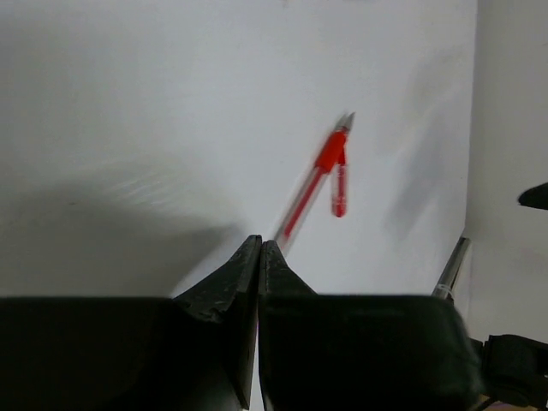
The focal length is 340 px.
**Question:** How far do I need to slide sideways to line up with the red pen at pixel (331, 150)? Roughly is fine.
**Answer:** right by 4 cm

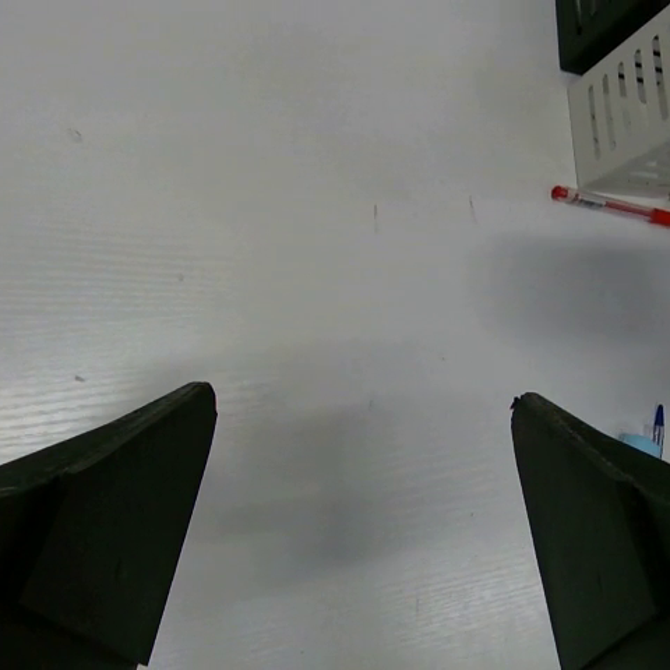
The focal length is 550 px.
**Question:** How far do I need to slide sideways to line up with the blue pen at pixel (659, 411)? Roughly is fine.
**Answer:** right by 19 cm

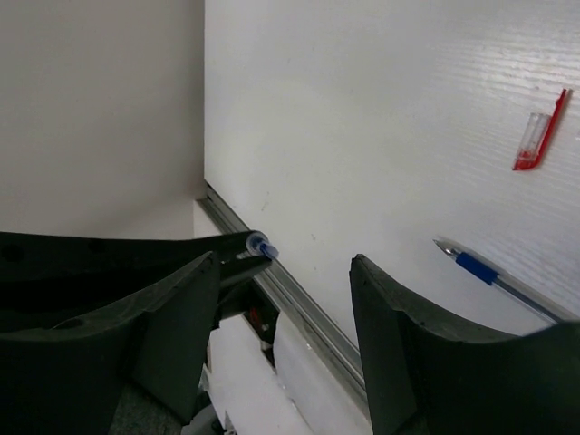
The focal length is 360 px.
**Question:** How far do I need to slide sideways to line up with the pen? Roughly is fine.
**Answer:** right by 14 cm

